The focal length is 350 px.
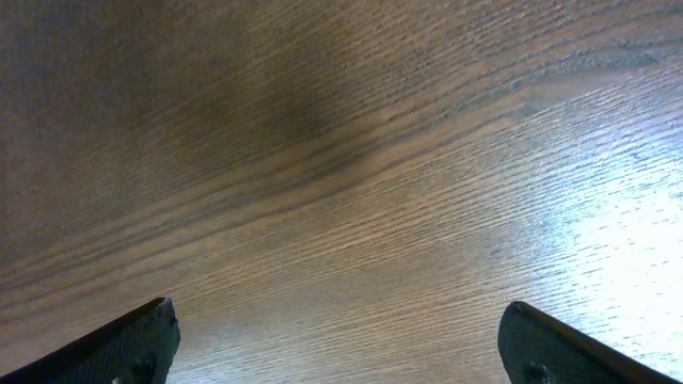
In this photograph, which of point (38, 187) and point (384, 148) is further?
point (38, 187)

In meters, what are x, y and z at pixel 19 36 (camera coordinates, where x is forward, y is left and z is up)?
(0.182, 0.168, 0.081)

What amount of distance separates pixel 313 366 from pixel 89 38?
0.215 metres

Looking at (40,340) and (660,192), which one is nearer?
(660,192)

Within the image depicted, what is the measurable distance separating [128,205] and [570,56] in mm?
230

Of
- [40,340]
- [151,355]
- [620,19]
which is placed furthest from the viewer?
[40,340]

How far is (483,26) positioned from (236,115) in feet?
0.382

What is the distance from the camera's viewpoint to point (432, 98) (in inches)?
5.87

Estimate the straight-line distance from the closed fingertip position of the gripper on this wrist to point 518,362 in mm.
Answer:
47

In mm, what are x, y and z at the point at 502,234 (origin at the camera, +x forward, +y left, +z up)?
(160, -76, -20)

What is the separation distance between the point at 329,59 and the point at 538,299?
0.491ft

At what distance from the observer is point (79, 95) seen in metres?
0.185

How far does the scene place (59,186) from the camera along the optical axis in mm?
205

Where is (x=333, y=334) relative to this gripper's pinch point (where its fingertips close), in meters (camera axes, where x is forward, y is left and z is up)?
(0.100, 0.003, -0.046)

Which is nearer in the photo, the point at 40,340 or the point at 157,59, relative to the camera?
the point at 157,59

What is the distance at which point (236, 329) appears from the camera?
20.8cm

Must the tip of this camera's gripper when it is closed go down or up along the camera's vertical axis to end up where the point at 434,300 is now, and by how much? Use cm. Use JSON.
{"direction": "down", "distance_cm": 2.1}

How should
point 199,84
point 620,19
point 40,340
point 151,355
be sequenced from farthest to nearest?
point 40,340 > point 199,84 > point 620,19 > point 151,355

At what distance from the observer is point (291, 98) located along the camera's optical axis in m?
0.162

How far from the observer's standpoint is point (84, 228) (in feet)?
0.690

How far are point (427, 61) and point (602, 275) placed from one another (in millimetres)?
125

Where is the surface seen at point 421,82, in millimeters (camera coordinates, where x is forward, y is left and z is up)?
(148, -35, 46)

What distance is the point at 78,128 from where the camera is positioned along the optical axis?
0.191 metres

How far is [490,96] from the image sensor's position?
0.144 metres

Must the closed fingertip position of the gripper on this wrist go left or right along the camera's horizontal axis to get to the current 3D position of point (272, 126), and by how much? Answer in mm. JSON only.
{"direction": "left", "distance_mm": 32}

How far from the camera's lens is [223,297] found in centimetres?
20.3

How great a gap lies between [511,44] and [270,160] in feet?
0.385
